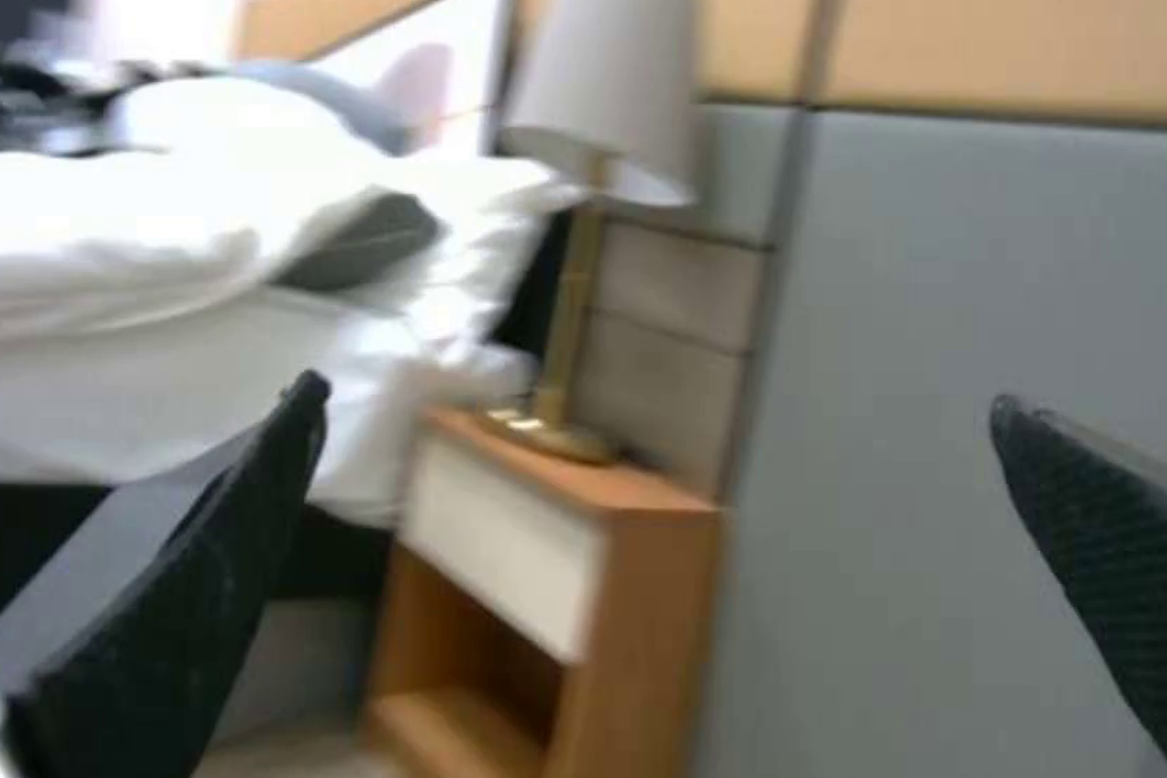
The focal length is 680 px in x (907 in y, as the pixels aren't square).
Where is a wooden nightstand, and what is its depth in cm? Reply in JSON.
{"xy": [547, 605], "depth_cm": 86.3}
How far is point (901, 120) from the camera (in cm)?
91.7
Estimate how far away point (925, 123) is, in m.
0.897
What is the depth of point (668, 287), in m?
1.143
